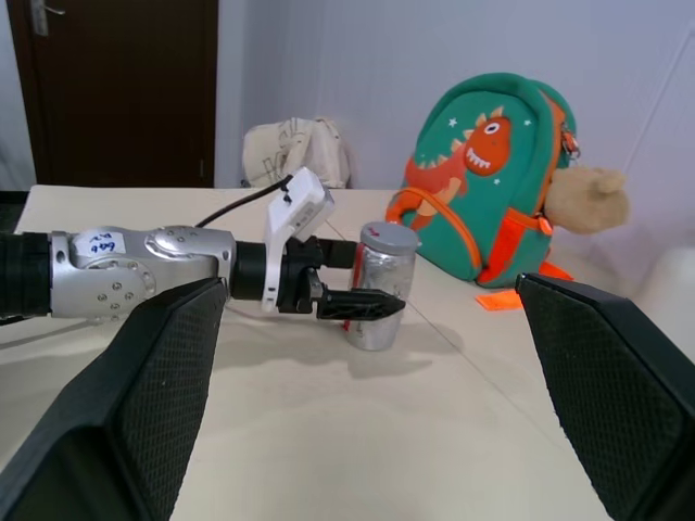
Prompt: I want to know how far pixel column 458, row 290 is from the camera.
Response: approximately 50.3 cm

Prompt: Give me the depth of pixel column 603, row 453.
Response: approximately 7.1 cm

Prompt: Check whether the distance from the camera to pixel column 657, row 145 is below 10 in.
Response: no

